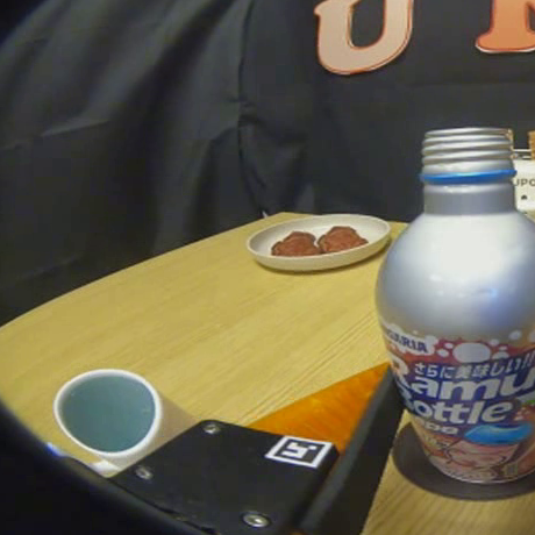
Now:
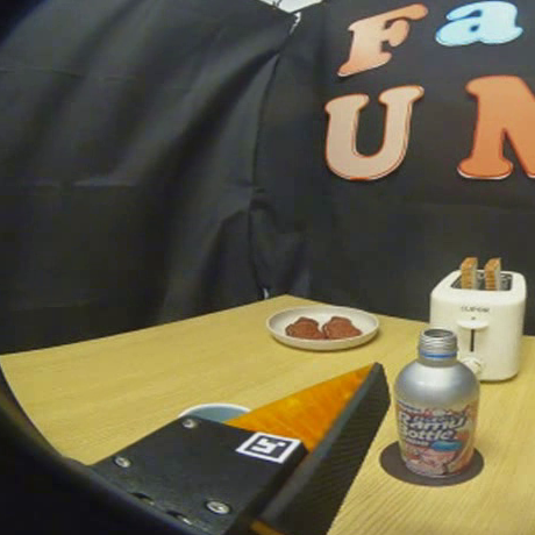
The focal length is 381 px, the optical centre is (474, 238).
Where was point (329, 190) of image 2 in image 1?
[326, 90]
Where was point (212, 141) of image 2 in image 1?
[191, 62]
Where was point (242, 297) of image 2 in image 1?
[236, 223]
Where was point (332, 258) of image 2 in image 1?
[338, 169]
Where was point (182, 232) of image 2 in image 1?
[165, 164]
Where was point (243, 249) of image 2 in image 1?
[235, 171]
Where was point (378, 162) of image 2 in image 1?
[379, 50]
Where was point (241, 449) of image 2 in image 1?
on the gripper
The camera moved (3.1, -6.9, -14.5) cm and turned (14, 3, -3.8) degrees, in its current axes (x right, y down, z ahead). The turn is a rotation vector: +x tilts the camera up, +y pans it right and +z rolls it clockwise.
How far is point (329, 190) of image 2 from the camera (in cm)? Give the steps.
Match in image 1: (326, 90)
Lens distortion: too large to triangulate
Depth: about 105.5 cm
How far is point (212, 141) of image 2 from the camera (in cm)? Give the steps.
Match in image 1: (191, 62)
Lens distortion: too large to triangulate
Depth: about 88.8 cm
